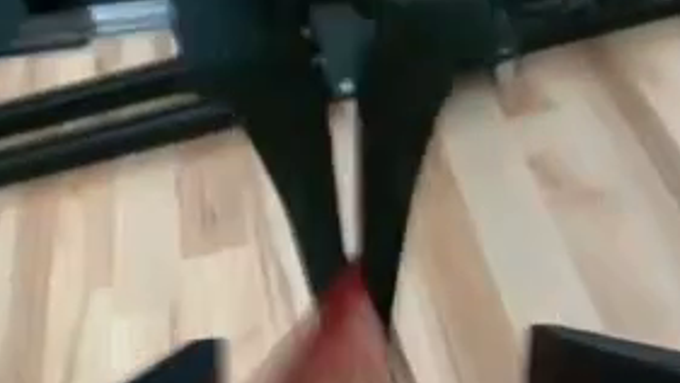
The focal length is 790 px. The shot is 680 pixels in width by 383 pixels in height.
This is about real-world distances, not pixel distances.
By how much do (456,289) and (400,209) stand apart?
0.244 metres

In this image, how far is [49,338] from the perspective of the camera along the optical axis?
44.7 centimetres

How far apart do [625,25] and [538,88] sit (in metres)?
0.085

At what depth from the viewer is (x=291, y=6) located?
0.591ft

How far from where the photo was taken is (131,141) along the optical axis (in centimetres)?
54.0

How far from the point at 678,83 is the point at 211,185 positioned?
0.310 metres

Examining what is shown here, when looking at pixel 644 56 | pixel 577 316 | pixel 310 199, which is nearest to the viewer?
pixel 310 199

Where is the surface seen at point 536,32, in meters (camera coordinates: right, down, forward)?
(0.135, -0.109, 0.557)

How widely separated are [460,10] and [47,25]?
0.310 feet

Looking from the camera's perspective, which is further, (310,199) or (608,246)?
(608,246)

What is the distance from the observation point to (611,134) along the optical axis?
0.497 m

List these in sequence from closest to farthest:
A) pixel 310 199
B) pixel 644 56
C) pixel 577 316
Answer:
1. pixel 310 199
2. pixel 577 316
3. pixel 644 56

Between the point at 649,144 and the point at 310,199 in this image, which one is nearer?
the point at 310,199

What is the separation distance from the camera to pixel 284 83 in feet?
0.607

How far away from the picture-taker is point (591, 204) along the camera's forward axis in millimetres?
460

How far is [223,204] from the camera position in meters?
0.499

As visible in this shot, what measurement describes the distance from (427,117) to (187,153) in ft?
1.198

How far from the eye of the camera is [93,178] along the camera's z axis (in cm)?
53.5

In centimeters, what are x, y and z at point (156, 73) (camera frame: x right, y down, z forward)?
(-13.5, -8.5, 57.2)

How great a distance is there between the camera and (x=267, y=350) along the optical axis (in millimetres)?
421

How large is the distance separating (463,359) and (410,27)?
0.253 meters

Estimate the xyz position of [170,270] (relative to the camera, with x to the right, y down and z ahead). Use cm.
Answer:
(-10.3, 4.8, 46.9)
